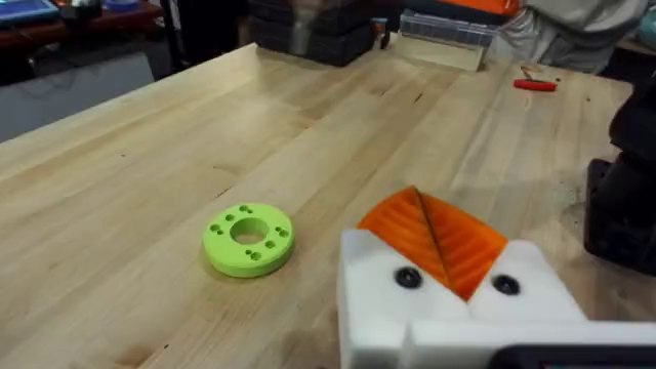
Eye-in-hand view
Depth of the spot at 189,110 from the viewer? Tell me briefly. 603 mm, roughly.
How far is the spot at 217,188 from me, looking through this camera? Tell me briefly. 453 mm.
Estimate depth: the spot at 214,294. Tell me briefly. 335 mm.
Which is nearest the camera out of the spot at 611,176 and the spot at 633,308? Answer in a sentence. The spot at 633,308 is in front.
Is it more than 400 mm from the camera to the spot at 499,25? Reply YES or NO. YES
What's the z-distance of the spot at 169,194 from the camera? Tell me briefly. Roughly 439 mm.
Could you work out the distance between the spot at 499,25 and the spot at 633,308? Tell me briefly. Roughly 651 mm in a straight line.
